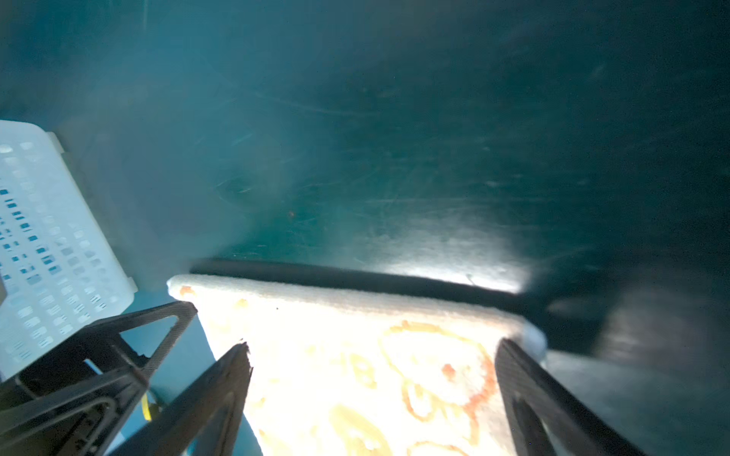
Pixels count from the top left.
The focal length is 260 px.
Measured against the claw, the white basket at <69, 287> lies left.
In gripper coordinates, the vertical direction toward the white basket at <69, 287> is down.
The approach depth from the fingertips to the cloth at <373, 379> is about 2.0 cm.
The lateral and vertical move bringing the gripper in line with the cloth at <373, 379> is 0.5 cm right and 4.2 cm down.
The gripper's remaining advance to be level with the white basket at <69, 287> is 13.2 cm.
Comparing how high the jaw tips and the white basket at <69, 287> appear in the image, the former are lower.
